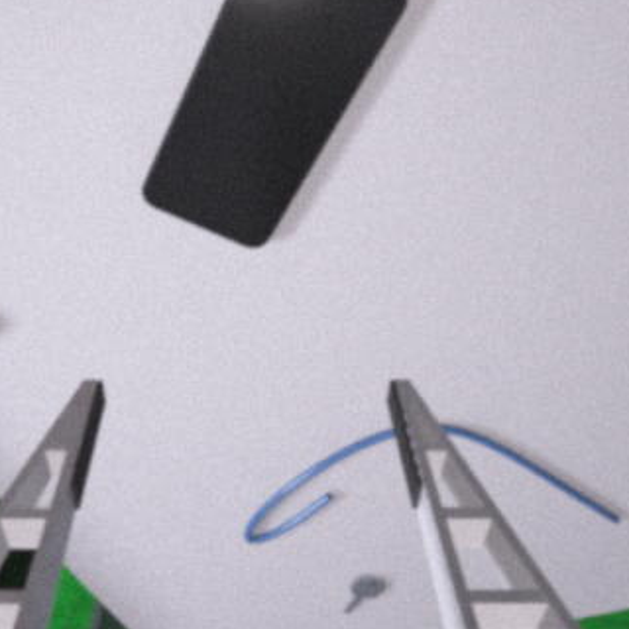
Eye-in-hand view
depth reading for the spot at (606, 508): 48 centimetres
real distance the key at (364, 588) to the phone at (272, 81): 41 centimetres
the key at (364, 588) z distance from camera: 53 centimetres
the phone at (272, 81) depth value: 28 centimetres
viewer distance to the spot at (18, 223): 32 centimetres
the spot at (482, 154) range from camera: 31 centimetres
